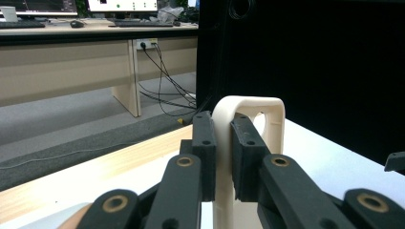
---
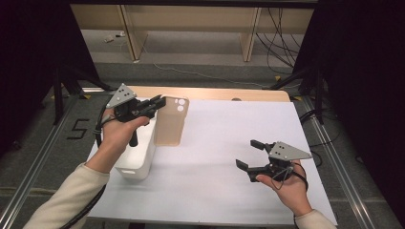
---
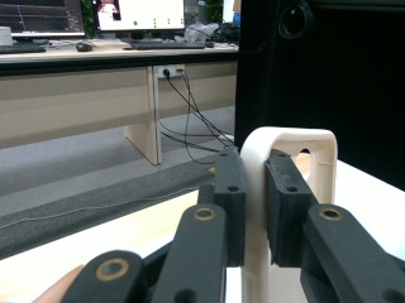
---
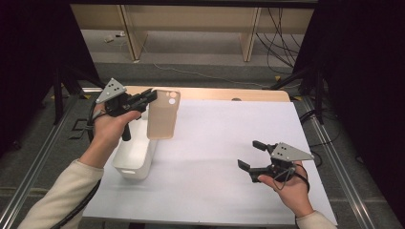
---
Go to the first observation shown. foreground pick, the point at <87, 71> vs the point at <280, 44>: The point at <280, 44>.
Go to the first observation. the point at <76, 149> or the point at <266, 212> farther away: The point at <76, 149>.
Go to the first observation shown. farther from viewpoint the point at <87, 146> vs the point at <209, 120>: The point at <87, 146>.
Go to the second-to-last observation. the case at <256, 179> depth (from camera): 10 cm.
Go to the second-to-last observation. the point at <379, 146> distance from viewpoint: 104 cm.
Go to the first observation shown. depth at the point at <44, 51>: 121 cm.
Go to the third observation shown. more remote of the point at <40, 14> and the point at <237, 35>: The point at <237, 35>.
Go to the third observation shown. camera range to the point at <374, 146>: 106 cm.
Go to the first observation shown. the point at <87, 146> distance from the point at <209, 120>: 157 cm.
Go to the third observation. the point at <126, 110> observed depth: 161 cm.
